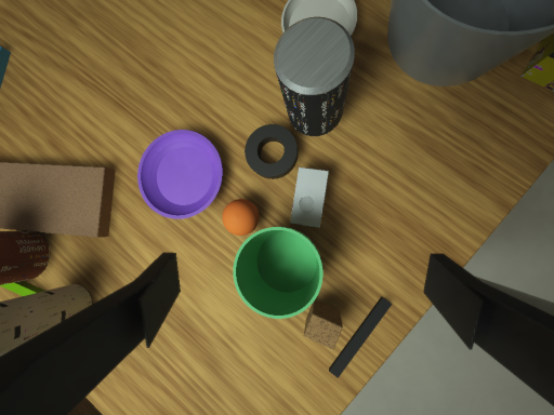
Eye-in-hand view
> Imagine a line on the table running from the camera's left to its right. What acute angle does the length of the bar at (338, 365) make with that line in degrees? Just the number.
54
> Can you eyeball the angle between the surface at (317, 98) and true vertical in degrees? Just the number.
1
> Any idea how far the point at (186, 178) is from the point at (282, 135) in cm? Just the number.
13
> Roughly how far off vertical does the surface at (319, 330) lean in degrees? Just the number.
90
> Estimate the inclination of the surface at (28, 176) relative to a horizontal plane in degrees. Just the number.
0
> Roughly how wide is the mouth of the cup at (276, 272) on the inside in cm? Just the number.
8
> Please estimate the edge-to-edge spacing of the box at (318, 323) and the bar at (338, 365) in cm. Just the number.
2
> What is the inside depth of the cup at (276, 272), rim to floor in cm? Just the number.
8
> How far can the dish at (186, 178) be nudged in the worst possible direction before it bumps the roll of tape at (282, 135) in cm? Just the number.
3
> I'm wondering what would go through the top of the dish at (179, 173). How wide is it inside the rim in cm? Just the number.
10
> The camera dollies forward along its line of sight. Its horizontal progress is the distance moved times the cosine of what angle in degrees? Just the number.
81
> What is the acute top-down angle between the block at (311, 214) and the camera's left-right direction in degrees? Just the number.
81
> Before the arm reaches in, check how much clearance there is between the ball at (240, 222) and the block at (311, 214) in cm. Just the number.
4
